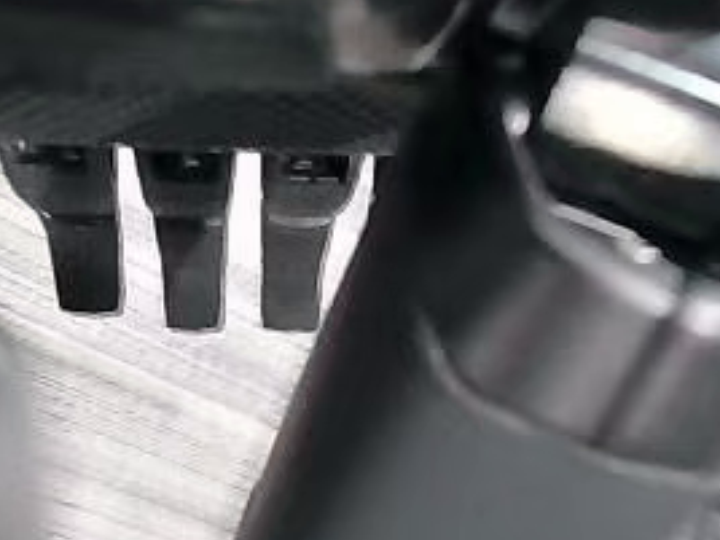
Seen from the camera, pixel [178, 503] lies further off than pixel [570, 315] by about 53.3cm.
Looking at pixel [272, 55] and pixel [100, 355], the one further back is pixel [100, 355].
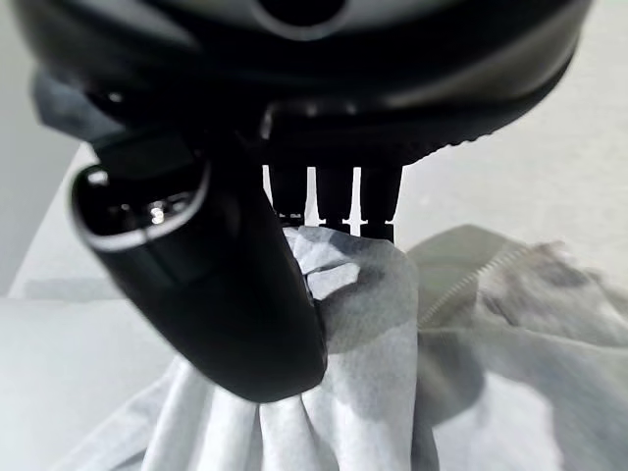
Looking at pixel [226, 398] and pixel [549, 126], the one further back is pixel [549, 126].
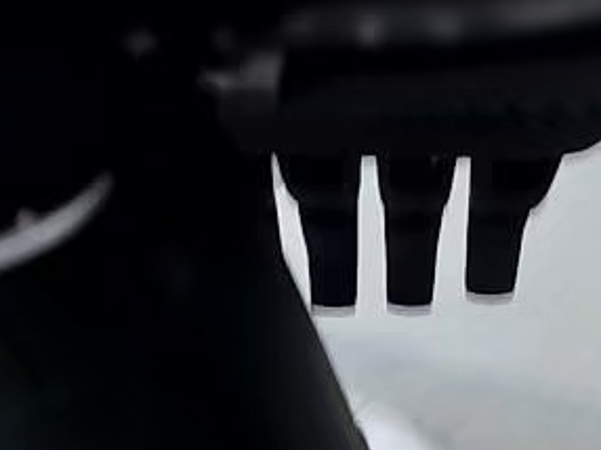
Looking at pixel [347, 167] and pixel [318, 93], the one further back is pixel [347, 167].
